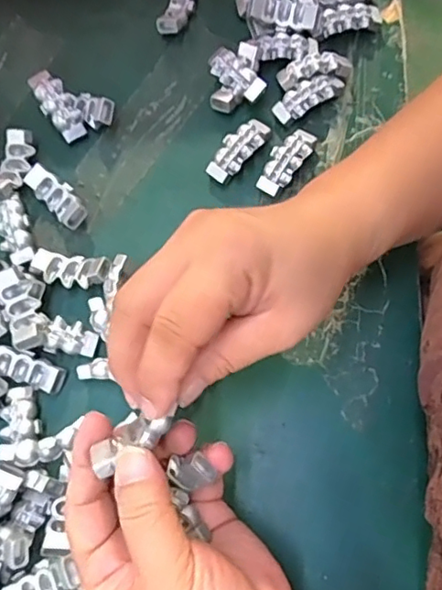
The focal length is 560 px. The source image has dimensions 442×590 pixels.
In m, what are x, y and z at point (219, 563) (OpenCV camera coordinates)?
(0.000, 0.107, 0.221)

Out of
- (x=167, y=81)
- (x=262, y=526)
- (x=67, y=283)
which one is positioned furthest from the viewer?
(x=167, y=81)

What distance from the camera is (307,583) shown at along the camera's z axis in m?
0.288

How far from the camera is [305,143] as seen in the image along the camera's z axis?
35.5cm

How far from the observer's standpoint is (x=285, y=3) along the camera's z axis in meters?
0.377

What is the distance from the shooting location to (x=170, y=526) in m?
0.219

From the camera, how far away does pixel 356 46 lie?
0.386 m

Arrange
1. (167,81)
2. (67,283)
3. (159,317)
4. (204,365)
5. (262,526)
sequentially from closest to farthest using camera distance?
(159,317) < (204,365) < (262,526) < (67,283) < (167,81)

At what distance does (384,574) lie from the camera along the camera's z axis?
0.293 meters

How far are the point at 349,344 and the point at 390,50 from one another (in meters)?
0.207

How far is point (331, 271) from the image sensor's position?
9.35 inches

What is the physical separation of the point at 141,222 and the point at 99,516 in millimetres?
182

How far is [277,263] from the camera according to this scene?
0.717 feet

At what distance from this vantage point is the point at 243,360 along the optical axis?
0.237 metres

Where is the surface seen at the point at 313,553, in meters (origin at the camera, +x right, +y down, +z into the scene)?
(0.050, 0.138, 0.293)

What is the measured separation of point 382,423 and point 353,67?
0.234 metres

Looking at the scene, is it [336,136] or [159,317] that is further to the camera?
[336,136]

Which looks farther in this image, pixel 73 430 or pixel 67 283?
pixel 67 283

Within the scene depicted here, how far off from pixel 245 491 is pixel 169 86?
0.878 ft

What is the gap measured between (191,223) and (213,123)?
168 mm

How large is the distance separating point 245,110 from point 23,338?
0.198 m

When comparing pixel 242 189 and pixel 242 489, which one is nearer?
pixel 242 489

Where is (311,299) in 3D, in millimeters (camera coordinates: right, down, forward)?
(38, 2, 231)
